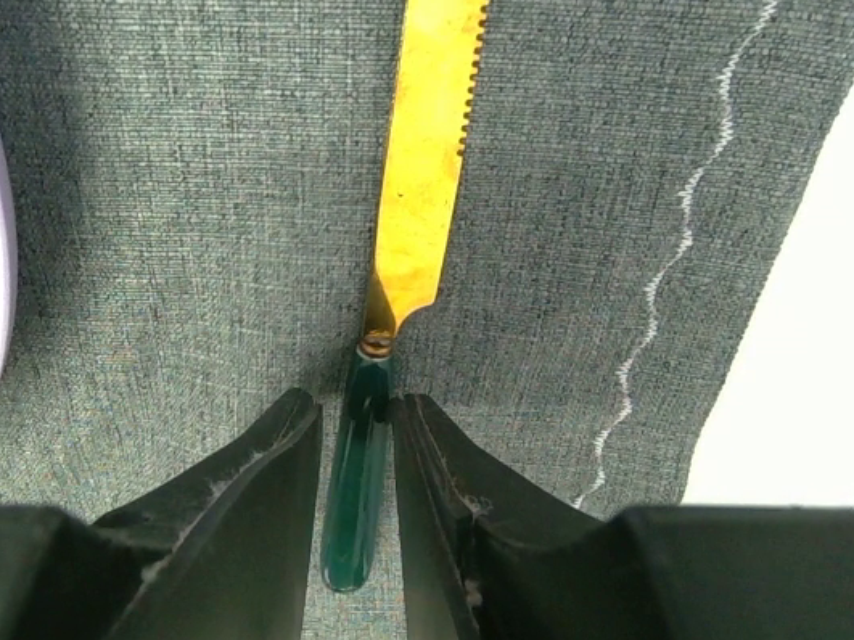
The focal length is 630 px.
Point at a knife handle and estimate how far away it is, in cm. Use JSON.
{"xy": [361, 451], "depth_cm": 15.4}
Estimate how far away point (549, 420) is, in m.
0.160
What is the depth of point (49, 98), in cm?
12.3
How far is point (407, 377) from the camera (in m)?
0.154
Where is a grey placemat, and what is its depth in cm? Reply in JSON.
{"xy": [193, 94], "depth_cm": 12.2}
